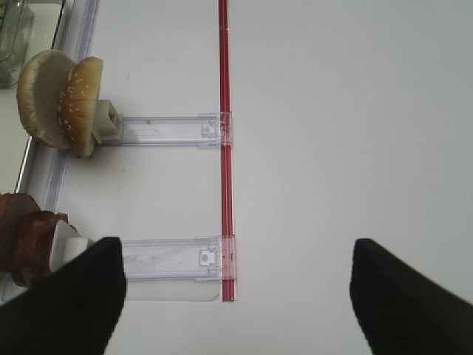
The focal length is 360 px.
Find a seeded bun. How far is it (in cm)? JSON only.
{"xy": [79, 96], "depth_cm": 29.5}
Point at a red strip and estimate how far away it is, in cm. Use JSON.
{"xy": [225, 109], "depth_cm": 39.3}
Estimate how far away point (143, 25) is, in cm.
44.4
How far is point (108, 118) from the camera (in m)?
0.339
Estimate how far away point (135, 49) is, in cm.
42.7
